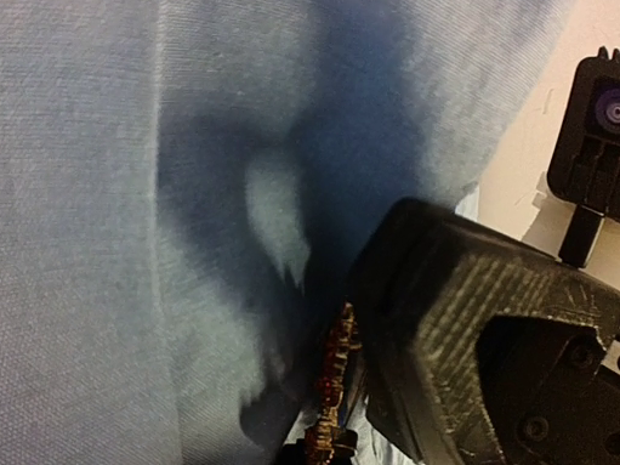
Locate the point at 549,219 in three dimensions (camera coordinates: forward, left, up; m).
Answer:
(0.121, -0.079, 0.005)

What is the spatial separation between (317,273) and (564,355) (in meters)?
0.06

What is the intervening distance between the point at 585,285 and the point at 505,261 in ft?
0.10

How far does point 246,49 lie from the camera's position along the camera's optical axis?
0.214ft

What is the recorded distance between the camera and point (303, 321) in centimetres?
9.3

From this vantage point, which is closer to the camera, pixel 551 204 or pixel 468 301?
pixel 468 301

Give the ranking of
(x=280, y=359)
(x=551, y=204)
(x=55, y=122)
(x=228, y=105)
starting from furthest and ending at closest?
(x=551, y=204)
(x=280, y=359)
(x=228, y=105)
(x=55, y=122)

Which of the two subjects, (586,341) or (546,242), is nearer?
(586,341)

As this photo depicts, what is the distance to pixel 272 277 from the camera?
8.3cm

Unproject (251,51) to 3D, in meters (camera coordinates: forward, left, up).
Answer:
(0.066, 0.010, 0.031)

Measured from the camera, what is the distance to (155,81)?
0.179ft

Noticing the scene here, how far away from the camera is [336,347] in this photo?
98mm

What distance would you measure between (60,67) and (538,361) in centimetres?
10.7

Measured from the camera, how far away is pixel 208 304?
2.71 inches

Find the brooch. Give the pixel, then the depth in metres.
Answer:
[330, 378], 0.095 metres

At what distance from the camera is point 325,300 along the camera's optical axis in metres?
0.10

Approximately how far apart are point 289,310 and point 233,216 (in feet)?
0.09

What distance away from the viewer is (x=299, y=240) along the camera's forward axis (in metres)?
0.09
